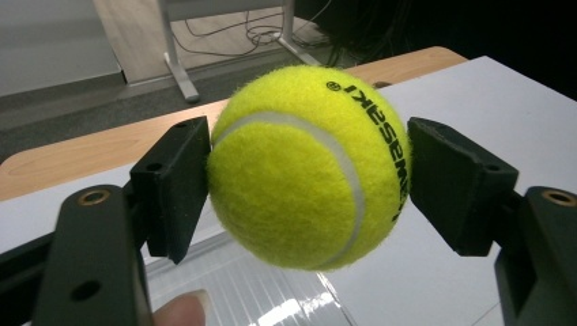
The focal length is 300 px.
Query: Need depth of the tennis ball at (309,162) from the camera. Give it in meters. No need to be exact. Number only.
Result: 0.08
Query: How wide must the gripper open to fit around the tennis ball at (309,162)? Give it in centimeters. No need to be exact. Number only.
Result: 6
